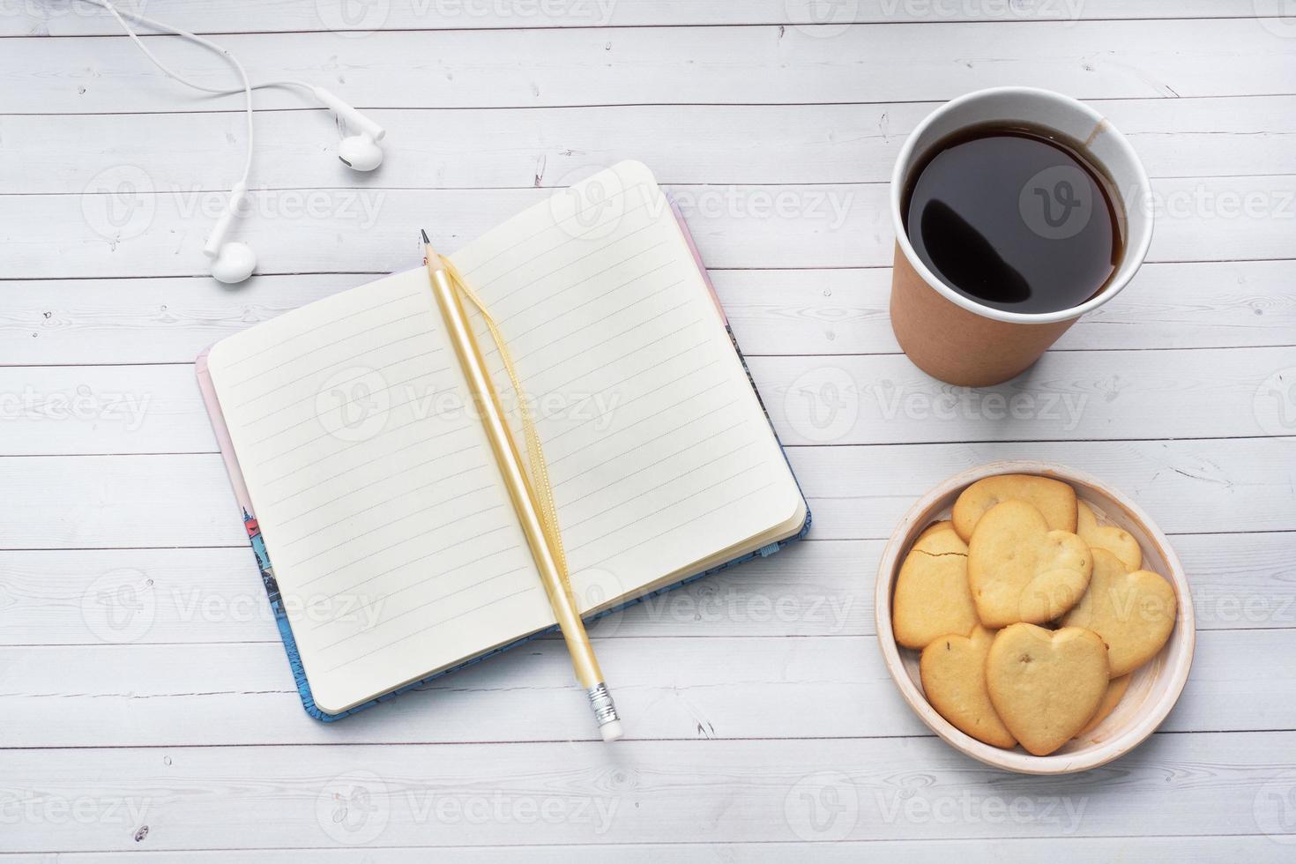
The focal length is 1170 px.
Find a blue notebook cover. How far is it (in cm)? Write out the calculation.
Pixel: (388, 696)
Edges: (264, 577), (797, 483)
Apparent size = sqrt((797 - 264)^2 + (577 - 483)^2) = 541 px
Physical size ≈ 19.7 cm
Distance = focal length * physical size / apparent size = 1170 * 19.7 / 541 = 42.6 cm
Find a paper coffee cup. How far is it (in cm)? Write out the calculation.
Pixel: (965, 320)
Edges: (934, 375), (1077, 102)
Apparent size = sqrt((1077 - 934)^2 + (375 - 102)^2) = 308 px
Physical size ≈ 9.9 cm
Distance = focal length * physical size / apparent size = 1170 * 9.9 / 308 = 37.6 cm
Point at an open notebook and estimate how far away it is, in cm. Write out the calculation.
Pixel: (433, 478)
Edges: (256, 551), (728, 338)
Apparent size = sqrt((728 - 256)^2 + (551 - 338)^2) = 518 px
Physical size ≈ 18.3 cm
Distance = focal length * physical size / apparent size = 1170 * 18.3 / 518 = 41.3 cm
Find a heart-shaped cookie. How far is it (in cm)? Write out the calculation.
Pixel: (1046, 683)
Edges: (1031, 751), (1056, 629)
Apparent size = sqrt((1056 - 1031)^2 + (751 - 629)^2) = 125 px
Physical size ≈ 4.1 cm
Distance = focal length * physical size / apparent size = 1170 * 4.1 / 125 = 38.4 cm
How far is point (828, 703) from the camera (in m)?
0.43
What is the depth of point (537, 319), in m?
0.42
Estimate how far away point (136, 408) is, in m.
0.45
